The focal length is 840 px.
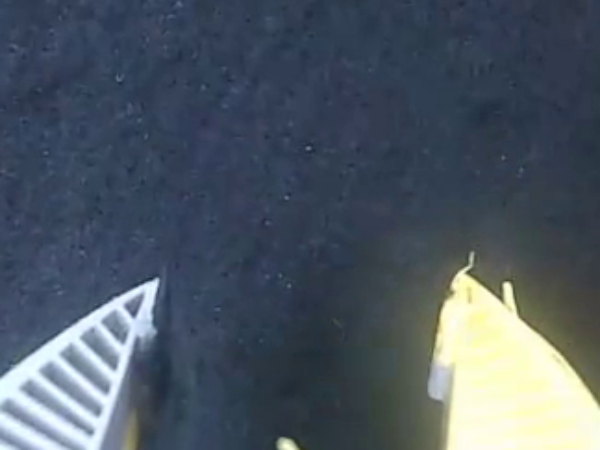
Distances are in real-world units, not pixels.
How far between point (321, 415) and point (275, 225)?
0.133ft

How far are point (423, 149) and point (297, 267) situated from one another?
1.56 inches

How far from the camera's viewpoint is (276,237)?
180mm

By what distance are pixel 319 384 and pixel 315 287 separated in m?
0.02

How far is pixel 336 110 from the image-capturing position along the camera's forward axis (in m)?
0.19

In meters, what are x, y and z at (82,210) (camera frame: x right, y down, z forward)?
(-0.046, -0.003, 0.175)

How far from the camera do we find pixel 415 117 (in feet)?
0.62

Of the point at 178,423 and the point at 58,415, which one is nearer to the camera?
the point at 58,415

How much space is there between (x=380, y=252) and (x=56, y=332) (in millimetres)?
70

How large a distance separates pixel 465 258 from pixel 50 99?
0.10m

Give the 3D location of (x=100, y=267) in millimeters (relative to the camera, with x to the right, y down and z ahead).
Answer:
(-41, 9, 173)

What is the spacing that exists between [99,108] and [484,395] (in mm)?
108

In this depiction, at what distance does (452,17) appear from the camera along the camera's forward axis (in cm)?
19.7

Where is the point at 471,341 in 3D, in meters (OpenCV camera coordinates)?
(0.024, 0.017, 0.122)

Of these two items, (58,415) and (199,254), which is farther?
(199,254)

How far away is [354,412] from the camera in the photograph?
0.18 m

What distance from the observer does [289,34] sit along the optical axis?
19.0 centimetres

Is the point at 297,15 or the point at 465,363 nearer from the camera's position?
the point at 465,363

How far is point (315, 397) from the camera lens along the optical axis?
0.17 metres

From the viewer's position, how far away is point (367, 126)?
18.8 cm

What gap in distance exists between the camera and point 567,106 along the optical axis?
19.6 centimetres
